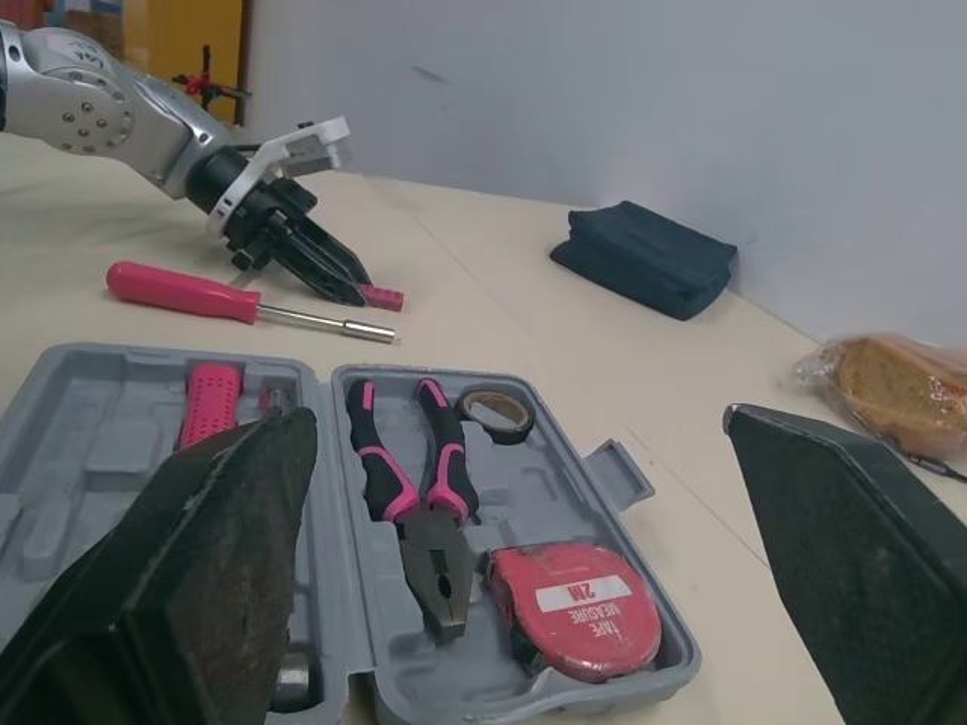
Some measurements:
Q1. Which is farther out, the tape measure at (x=579, y=610) or the pink-handled screwdriver at (x=136, y=283)? Answer in a sentence.
A1. In terms of distance to the camera, between the tape measure at (x=579, y=610) and the pink-handled screwdriver at (x=136, y=283) the larger belongs to the pink-handled screwdriver.

Q2. the tape measure at (x=579, y=610) broader than 10 cm
Write 1 for yes and 0 for no.
A2. 0

